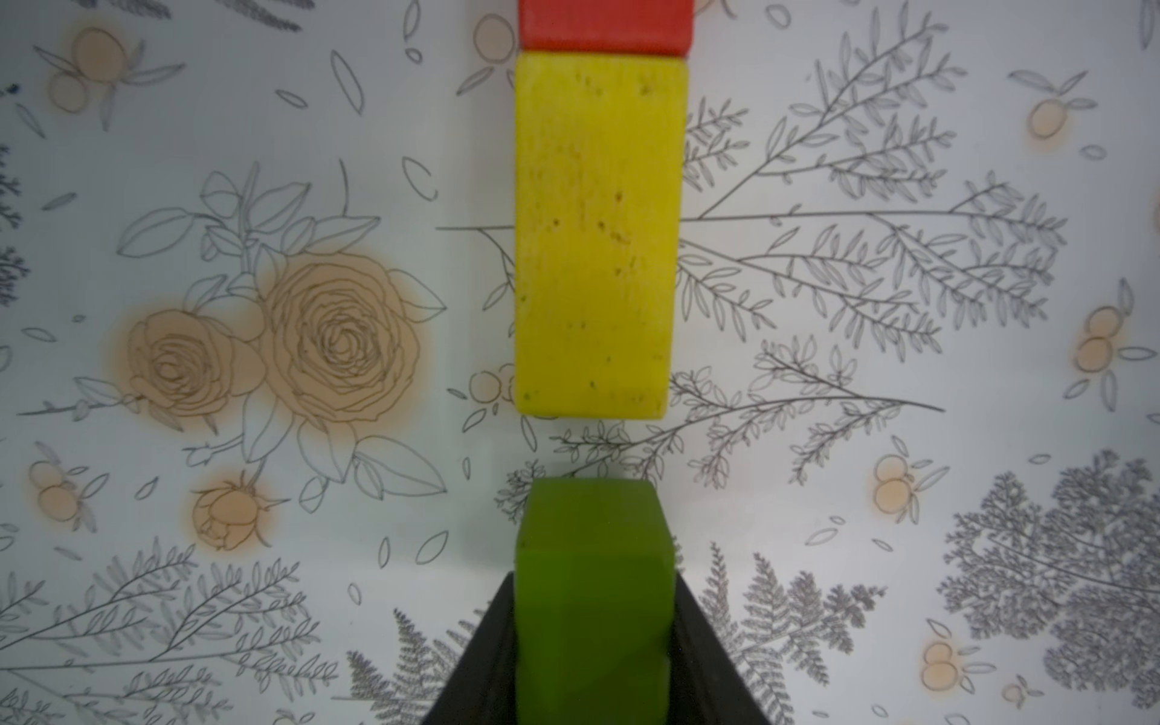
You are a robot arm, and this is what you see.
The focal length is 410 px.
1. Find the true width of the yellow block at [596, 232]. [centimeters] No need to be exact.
3 centimeters
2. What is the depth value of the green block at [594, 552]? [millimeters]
74 millimeters
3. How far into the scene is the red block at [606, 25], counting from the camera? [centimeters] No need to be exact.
7 centimeters
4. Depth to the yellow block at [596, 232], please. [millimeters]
73 millimeters
